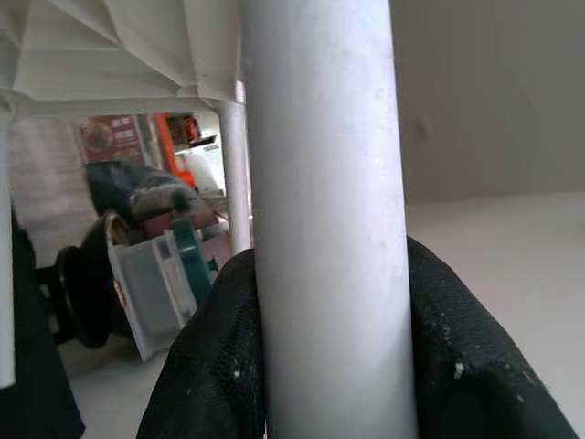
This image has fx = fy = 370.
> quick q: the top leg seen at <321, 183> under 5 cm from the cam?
No.
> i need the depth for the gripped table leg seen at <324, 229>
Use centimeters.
6.2 cm.
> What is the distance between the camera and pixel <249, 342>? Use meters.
0.064 m.
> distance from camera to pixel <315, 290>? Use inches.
2.5 in.
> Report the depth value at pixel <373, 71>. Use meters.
0.063 m.
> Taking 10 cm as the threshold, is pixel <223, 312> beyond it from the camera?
No.
